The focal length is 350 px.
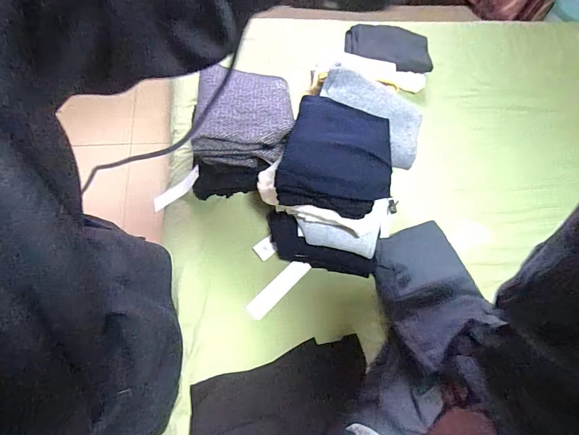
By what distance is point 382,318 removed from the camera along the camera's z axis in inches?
33.88

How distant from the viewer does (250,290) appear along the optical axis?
0.89 metres

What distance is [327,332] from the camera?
33.98 inches

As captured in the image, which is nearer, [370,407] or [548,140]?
[370,407]

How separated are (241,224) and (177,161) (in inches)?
11.25

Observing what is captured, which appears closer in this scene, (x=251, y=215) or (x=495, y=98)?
(x=251, y=215)

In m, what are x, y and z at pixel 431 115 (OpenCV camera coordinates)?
(0.461, -0.332, 1.121)

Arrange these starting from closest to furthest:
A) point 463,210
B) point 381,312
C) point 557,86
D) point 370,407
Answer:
point 370,407
point 381,312
point 463,210
point 557,86

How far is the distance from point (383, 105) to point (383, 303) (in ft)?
1.60

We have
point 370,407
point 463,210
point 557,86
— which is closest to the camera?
point 370,407

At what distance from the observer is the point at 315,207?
770mm

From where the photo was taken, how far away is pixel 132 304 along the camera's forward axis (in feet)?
1.33

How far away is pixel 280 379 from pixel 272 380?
0.054 ft

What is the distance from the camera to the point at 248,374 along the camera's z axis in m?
0.80

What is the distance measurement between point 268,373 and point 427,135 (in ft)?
2.77

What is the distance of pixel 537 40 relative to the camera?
1267 mm

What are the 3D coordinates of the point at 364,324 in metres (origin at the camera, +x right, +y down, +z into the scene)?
(0.187, 0.267, 0.863)

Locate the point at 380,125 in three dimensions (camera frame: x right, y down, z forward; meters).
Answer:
(0.206, -0.208, 0.780)

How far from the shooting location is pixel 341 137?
29.27 inches

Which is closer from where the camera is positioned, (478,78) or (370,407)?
(370,407)

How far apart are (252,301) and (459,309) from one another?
1.628 feet

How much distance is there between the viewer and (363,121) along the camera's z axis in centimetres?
76.6

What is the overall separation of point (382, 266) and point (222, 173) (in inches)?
18.68
